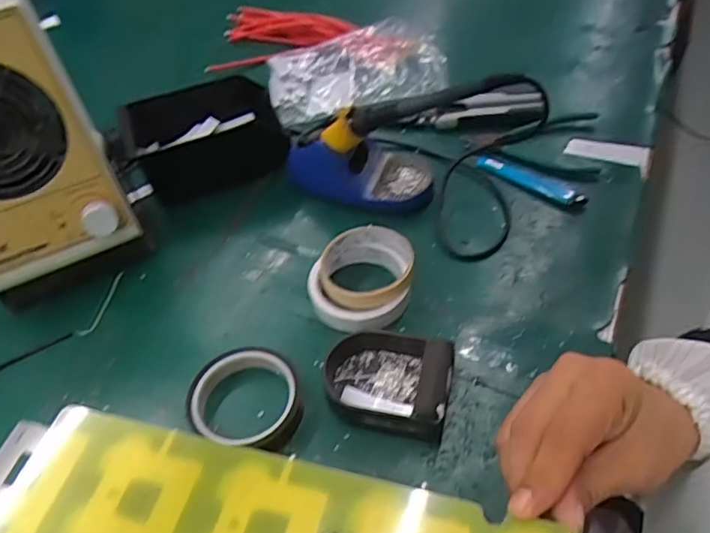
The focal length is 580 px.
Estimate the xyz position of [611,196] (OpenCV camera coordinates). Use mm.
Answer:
(265, -72, 594)

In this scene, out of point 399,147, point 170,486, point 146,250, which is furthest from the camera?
point 399,147

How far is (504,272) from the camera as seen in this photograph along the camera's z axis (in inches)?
21.27

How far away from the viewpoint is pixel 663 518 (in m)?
0.347

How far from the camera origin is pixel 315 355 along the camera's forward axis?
1.651 ft

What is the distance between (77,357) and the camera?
0.522m

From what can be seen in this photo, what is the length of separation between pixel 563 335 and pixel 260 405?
262mm

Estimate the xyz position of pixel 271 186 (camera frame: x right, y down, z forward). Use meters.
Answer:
(-0.091, -0.088, 0.638)

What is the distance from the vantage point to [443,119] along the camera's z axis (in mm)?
672

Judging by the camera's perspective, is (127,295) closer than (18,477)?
No

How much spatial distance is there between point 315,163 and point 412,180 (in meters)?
0.105

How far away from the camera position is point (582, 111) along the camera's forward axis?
67.7 centimetres

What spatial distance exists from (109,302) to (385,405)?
0.289 meters

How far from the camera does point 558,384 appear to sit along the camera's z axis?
301mm

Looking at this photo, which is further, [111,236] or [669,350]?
[111,236]

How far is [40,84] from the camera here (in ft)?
1.465

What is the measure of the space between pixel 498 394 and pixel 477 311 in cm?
8.2

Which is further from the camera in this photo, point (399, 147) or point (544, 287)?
point (399, 147)

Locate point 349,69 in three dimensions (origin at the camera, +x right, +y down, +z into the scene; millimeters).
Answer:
(-7, -244, 722)

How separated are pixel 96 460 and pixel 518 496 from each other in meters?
0.217

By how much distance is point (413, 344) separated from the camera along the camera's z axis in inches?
18.84

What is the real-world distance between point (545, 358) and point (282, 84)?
1.546 feet

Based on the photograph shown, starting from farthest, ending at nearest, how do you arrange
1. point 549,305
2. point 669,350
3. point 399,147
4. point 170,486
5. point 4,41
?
point 399,147 > point 549,305 > point 4,41 > point 669,350 > point 170,486
